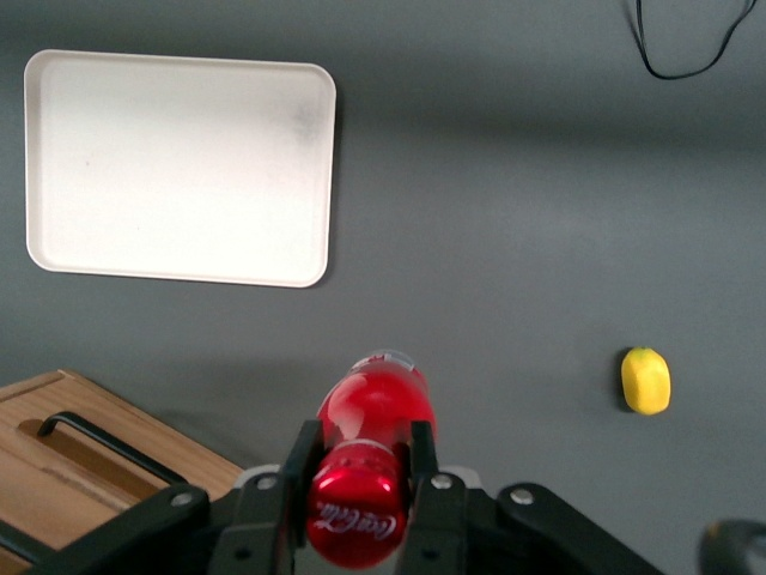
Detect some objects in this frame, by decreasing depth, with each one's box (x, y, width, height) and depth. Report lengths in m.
- white rectangular tray: [25, 50, 310, 238]; 0.569 m
- yellow lemon: [621, 347, 50, 69]; 0.536 m

